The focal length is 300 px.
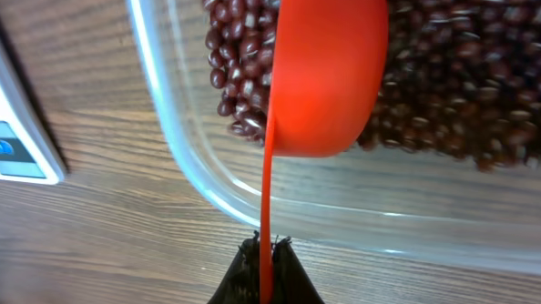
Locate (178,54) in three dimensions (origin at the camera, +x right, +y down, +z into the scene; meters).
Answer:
(-0.053, -0.057, 0.171)

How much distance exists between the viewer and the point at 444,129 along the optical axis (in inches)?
4.38

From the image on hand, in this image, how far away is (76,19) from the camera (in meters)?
0.185

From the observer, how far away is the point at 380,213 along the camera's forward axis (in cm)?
17.3

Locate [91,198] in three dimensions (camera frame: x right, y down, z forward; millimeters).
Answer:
(-160, 42, 266)

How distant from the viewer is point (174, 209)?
0.234 meters

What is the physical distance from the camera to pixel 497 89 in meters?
0.102

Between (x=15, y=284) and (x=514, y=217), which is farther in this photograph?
(x=15, y=284)

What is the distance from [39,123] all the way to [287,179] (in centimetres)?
20.3

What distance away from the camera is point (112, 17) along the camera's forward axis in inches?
6.90

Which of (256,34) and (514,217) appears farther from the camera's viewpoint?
(514,217)

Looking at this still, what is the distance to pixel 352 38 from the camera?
0.089 m

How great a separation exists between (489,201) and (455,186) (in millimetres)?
18

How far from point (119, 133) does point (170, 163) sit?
45 millimetres

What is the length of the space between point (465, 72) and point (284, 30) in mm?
70

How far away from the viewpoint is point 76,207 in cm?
28.0

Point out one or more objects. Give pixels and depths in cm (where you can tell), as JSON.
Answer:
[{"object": "red scoop", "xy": [326, 65], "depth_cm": 8.8}, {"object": "clear tub", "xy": [193, 162]}, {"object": "small dark red beans", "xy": [458, 93], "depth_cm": 10.8}]

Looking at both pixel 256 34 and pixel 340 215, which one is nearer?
pixel 256 34
